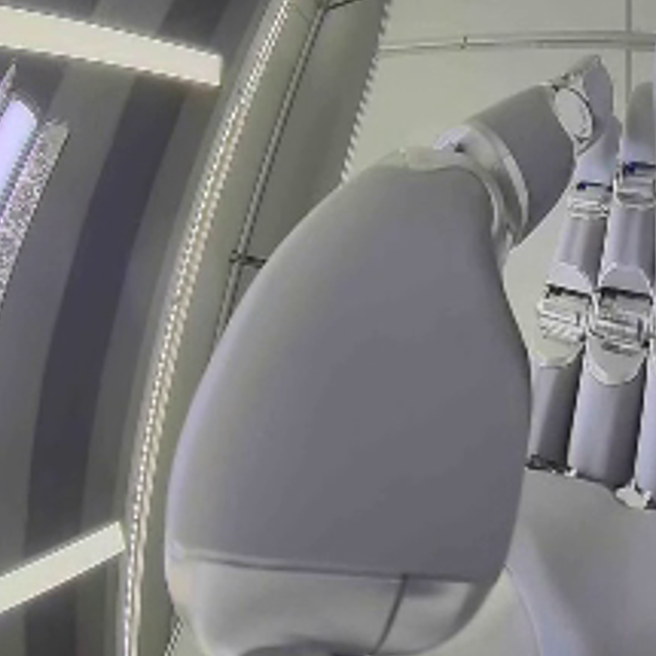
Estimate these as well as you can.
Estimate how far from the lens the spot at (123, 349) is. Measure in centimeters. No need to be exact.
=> ~159 centimeters
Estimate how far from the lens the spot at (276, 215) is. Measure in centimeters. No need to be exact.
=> ~159 centimeters
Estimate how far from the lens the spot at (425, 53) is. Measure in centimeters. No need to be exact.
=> ~114 centimeters
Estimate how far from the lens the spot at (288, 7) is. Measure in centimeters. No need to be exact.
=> ~159 centimeters
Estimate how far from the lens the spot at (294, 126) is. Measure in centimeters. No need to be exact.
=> ~161 centimeters
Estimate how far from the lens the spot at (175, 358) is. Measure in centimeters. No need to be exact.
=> ~150 centimeters
